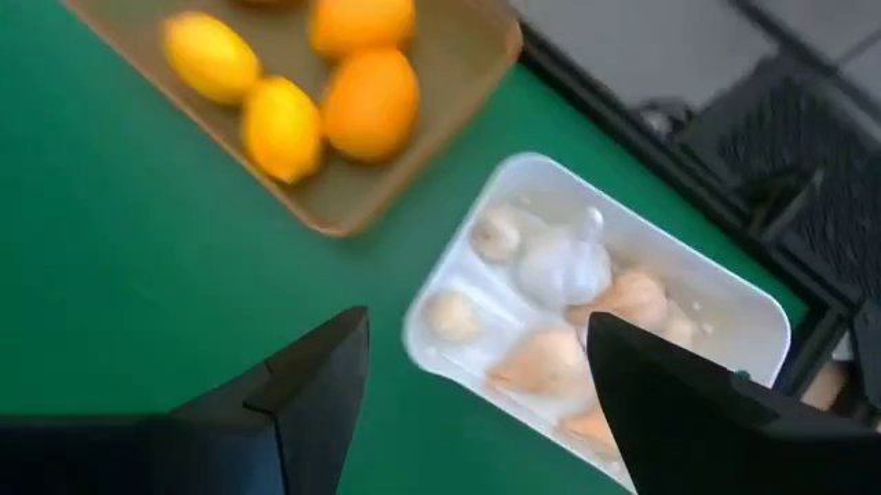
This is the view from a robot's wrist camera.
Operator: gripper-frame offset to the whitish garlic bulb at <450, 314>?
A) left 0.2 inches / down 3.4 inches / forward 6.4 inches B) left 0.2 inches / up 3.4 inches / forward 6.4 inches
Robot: A) left 0.2 inches / down 3.4 inches / forward 6.4 inches
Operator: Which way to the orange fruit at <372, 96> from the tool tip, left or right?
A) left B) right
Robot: A) left
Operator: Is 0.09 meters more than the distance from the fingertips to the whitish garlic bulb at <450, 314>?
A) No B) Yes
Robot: A) No
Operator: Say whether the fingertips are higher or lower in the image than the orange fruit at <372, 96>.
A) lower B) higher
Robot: A) lower
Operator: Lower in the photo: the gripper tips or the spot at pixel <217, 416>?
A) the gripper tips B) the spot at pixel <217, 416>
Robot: B) the spot at pixel <217, 416>
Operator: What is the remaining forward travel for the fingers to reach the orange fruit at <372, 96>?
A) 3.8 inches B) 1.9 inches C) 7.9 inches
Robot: C) 7.9 inches
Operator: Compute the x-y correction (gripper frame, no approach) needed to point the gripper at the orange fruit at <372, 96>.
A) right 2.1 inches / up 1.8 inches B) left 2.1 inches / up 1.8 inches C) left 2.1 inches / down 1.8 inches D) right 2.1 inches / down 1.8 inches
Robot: B) left 2.1 inches / up 1.8 inches
